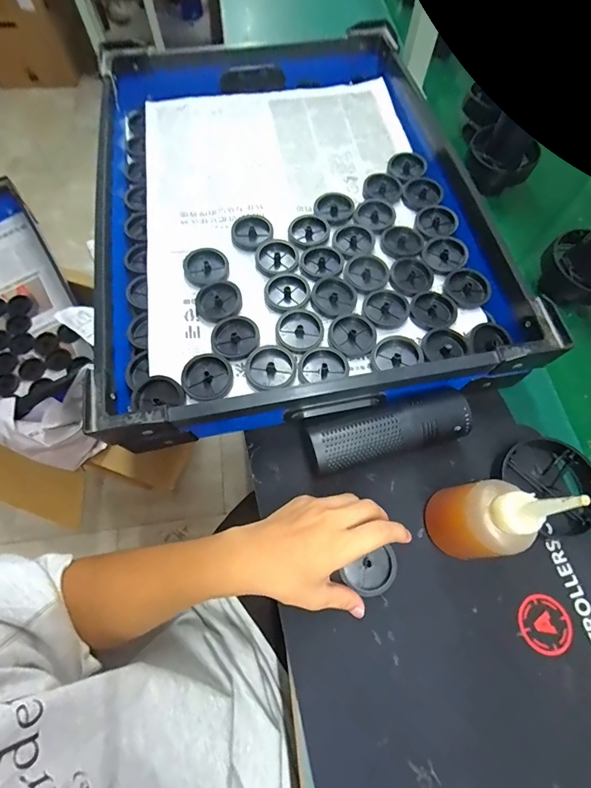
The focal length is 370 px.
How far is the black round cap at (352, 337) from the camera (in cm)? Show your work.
Edges: (327, 337), (376, 337)
True size ≈ 5.5 cm
Size in the image = 376 - 327 = 49 px
Distance = focal length * true size / size in the image = 370 * 5.5 / 49 = 41.5 cm
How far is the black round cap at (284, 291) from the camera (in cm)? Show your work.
Edges: (264, 293), (310, 293)
True size ≈ 5.4 cm
Size in the image = 310 - 264 = 46 px
Distance = focal length * true size / size in the image = 370 * 5.4 / 46 = 43.4 cm
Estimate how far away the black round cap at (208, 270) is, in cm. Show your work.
Edges: (183, 269), (229, 269)
True size ≈ 5.6 cm
Size in the image = 229 - 183 = 46 px
Distance = focal length * true size / size in the image = 370 * 5.6 / 46 = 45.0 cm
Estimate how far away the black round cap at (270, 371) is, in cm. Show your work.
Edges: (244, 368), (296, 368)
True size ≈ 5.6 cm
Size in the image = 296 - 244 = 52 px
Distance = focal length * true size / size in the image = 370 * 5.6 / 52 = 39.8 cm
